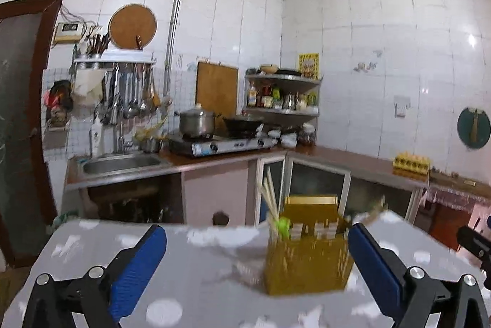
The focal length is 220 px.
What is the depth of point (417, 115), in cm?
145.1
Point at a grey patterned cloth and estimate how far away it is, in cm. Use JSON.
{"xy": [202, 296], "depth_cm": 32.9}
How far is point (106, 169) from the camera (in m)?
0.96
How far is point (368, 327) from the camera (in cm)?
25.6
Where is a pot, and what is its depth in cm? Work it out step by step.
Position in the image: (197, 122)
Opposite edges: (179, 126), (217, 116)
Size in the image = √((217 - 179)² + (126 - 116)²) = 39 px
Physical size ≈ 25.9 cm
Distance = focal length × physical size / size in the image = 220 × 25.9 / 39 = 146.1 cm
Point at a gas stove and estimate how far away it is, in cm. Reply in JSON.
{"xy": [220, 144], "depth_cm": 136.0}
